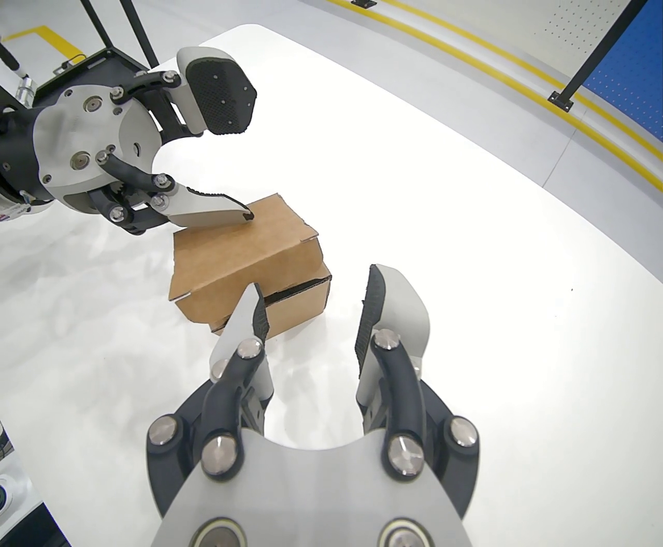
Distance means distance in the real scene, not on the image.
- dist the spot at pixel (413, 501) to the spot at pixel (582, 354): 30.0 centimeters.
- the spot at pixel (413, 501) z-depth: 5.3 centimeters.
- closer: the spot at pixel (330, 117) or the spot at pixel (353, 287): The spot at pixel (353, 287).
